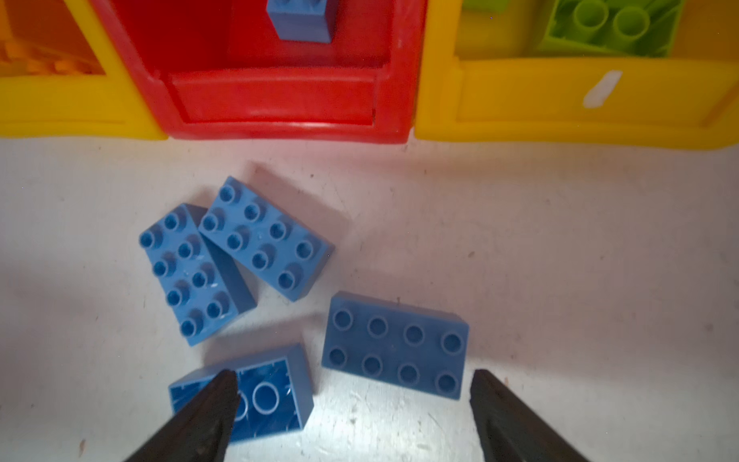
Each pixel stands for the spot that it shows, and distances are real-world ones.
Question: Judging from the image, how far is the point at (217, 78) from the point at (57, 442)? Roughly is fine. Use a full sentence.
Answer: The real-world distance between the point at (217, 78) and the point at (57, 442) is approximately 222mm.

Question: Which one is more in the foreground, the point at (57, 442) or the point at (336, 89)? Use a full sentence.
Answer: Between the point at (57, 442) and the point at (336, 89), the one more in the foreground is the point at (336, 89).

Question: How far away does the point at (171, 294) sit from the point where this was shot? Roughly is fine. Use a full sentence.
Answer: From where the picture was taken, the point at (171, 294) is about 132mm away.

Question: Need to know if the point at (616, 409) is further from the camera than the point at (217, 78). Yes or no?
Answer: yes

Question: Say the depth of the point at (636, 282). Roughly is fine. Use a full sentence.
Answer: The depth of the point at (636, 282) is 139mm.

